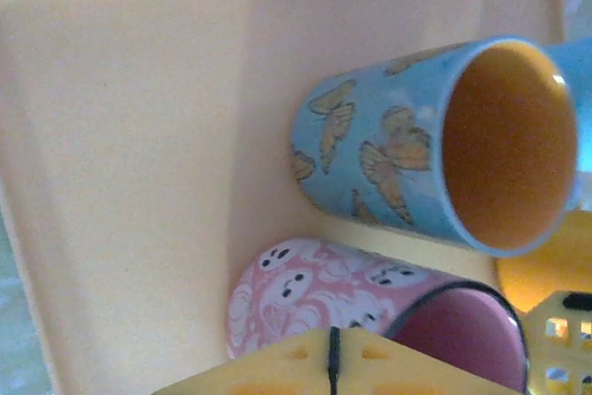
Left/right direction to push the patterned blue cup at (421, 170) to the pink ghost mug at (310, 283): left.
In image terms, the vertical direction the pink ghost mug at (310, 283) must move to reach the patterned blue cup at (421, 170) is up.
